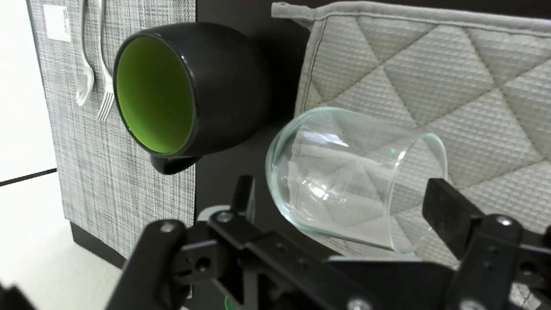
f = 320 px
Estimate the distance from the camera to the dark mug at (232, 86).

approximately 22.3 centimetres

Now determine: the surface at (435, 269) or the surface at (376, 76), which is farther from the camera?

the surface at (376, 76)

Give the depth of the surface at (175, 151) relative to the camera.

approximately 22.2 centimetres

